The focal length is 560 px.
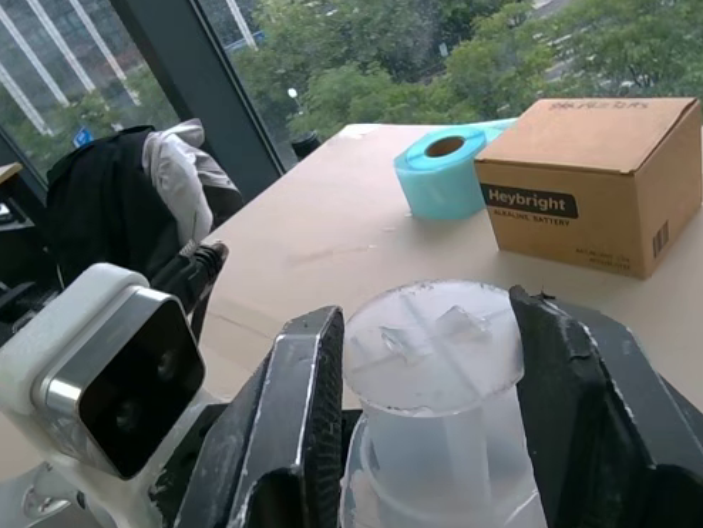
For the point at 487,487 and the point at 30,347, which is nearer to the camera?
the point at 487,487

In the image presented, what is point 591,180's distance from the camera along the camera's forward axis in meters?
0.35

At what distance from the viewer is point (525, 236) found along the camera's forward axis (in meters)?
0.42

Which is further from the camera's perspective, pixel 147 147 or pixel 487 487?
pixel 147 147

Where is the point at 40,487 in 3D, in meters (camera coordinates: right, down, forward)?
(-0.120, 0.086, 0.214)

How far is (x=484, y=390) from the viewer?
0.289 feet

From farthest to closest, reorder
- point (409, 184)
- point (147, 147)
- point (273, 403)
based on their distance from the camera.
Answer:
point (147, 147) > point (409, 184) > point (273, 403)

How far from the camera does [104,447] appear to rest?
14.0 cm

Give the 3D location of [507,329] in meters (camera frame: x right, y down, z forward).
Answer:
(0.027, 0.011, 0.095)

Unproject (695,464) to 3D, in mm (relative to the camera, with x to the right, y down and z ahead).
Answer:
(37, 22, 58)

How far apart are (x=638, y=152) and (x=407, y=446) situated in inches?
11.98

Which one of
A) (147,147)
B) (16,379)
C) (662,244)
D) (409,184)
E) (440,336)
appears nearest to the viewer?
(440,336)

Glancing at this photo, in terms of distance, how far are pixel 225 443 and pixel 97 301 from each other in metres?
0.10

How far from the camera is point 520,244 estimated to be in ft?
1.42

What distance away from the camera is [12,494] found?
0.22 m

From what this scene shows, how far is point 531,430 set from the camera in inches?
3.35

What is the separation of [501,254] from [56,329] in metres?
0.36

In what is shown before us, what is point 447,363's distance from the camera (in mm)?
93

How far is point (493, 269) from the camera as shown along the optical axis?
1.438ft

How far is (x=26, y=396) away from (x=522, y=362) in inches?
4.58

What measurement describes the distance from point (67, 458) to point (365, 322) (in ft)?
0.33

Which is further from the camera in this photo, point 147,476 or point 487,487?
point 147,476
